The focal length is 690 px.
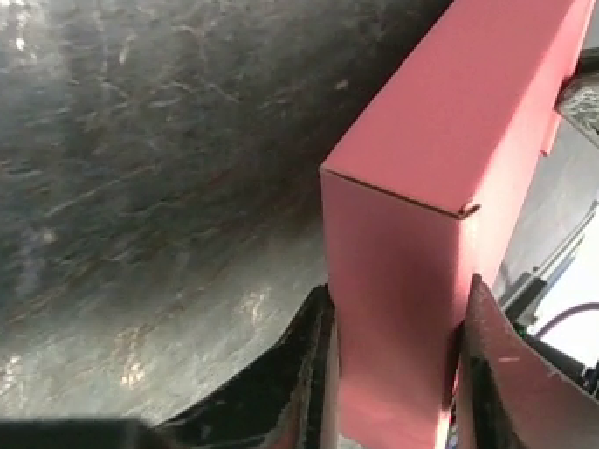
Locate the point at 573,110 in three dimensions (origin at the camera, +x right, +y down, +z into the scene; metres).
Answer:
(0.087, -0.036, 0.208)

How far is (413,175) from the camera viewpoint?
106 mm

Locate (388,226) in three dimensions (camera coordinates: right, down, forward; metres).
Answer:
(0.014, 0.000, 0.107)

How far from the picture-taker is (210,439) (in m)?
0.070

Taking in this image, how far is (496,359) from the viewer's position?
0.320ft

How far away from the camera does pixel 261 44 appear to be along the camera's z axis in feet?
0.390

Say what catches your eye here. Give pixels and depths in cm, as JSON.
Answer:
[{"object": "box", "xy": [460, 119], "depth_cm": 11.5}]

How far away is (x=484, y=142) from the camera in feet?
0.364

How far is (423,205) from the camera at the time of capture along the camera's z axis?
0.102m

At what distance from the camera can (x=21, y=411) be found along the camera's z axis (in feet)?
0.376

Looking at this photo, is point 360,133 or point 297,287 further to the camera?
point 297,287

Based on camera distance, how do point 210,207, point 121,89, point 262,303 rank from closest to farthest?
1. point 121,89
2. point 210,207
3. point 262,303

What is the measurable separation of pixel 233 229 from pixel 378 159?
41 millimetres

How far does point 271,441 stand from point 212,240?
6.5cm

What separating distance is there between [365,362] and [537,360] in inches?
1.82

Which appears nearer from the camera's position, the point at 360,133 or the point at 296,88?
the point at 360,133

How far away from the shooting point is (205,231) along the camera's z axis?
0.131 meters

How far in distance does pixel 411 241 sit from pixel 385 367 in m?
0.037
